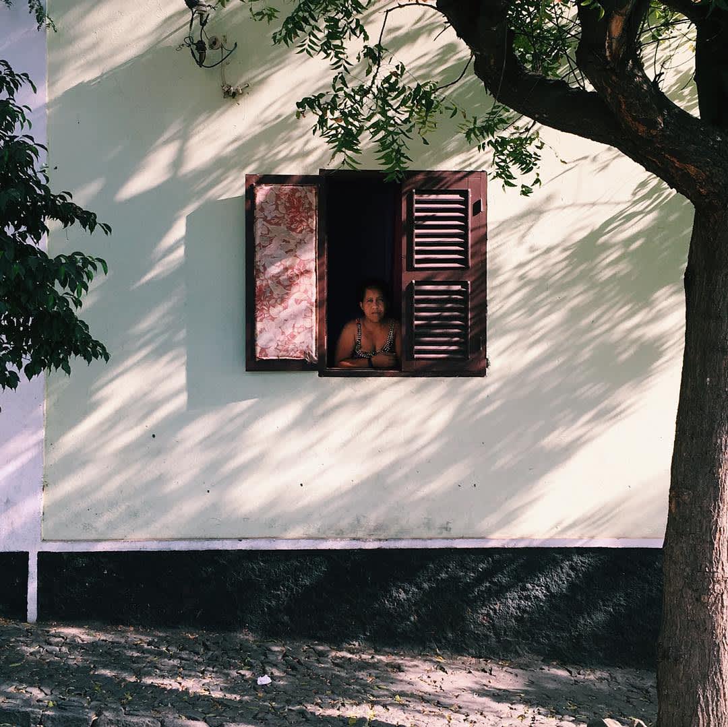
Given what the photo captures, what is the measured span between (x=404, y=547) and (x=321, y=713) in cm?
125

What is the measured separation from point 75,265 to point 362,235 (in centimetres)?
391

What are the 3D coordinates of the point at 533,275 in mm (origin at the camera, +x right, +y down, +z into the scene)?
(1137, -588, 5387)

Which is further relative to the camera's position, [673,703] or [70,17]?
[70,17]

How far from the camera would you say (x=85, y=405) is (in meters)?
5.28

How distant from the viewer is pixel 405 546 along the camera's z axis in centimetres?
530

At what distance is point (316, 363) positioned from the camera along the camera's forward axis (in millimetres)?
5293

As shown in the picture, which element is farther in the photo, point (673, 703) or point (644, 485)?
point (644, 485)

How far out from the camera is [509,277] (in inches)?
212

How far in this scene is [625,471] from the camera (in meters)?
5.40

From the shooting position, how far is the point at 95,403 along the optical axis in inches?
208

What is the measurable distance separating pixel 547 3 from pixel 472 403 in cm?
246

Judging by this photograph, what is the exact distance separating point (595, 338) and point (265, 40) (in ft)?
9.68

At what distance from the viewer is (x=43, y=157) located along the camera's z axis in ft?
17.2

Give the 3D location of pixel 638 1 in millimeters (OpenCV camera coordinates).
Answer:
(1199, -1587, 3516)

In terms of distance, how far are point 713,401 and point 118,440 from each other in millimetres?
3615

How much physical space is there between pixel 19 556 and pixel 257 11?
384 cm

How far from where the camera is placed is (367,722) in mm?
4316

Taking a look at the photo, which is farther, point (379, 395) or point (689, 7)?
point (379, 395)

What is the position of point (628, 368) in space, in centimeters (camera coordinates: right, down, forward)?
(178, 4, 541)

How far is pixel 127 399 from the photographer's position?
529 cm
